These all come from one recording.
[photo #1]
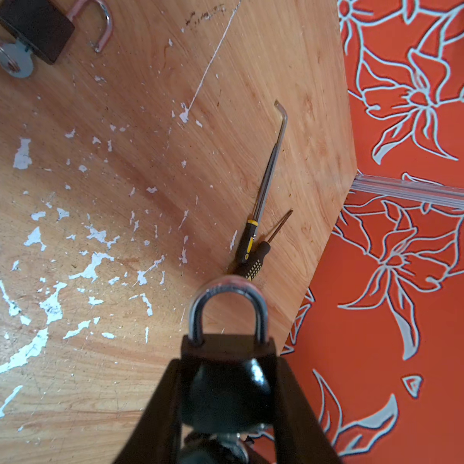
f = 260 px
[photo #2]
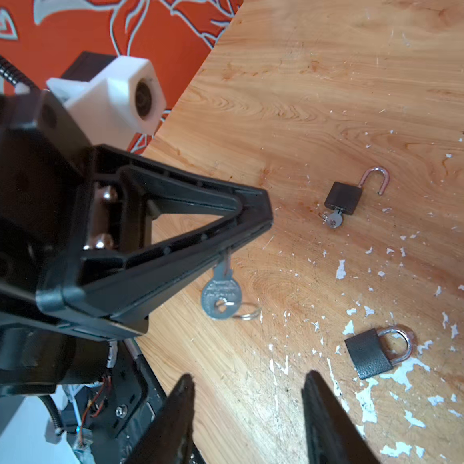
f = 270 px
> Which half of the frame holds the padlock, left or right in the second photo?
right
